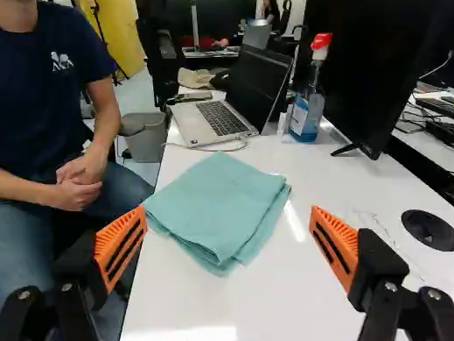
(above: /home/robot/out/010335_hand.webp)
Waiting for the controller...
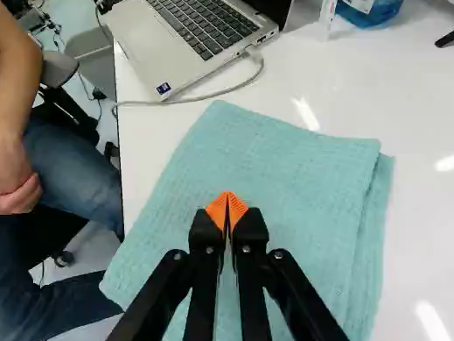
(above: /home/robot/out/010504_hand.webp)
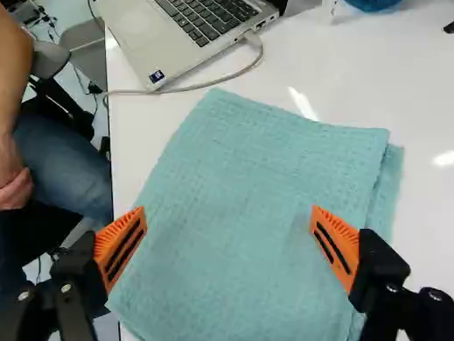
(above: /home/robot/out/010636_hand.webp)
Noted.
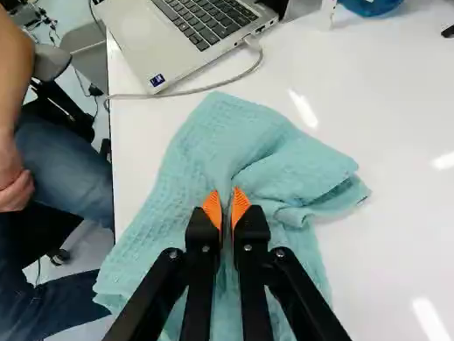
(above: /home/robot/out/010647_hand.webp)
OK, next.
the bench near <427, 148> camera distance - 0.198m
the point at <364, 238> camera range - 0.176m
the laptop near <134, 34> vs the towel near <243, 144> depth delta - 0.136m
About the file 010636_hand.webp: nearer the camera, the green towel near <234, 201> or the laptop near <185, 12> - the green towel
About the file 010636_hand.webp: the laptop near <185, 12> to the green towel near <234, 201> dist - 0.321m
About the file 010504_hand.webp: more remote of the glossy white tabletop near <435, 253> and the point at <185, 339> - the glossy white tabletop near <435, 253>
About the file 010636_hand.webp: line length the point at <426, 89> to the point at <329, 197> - 0.169m
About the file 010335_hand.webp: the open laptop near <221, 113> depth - 0.736m
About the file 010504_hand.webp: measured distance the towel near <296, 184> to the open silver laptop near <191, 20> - 0.344m
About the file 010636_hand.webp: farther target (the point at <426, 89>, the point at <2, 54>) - the point at <2, 54>
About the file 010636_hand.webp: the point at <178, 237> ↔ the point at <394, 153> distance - 0.217m
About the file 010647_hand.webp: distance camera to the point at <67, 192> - 0.480m
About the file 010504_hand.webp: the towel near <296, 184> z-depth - 0.208m
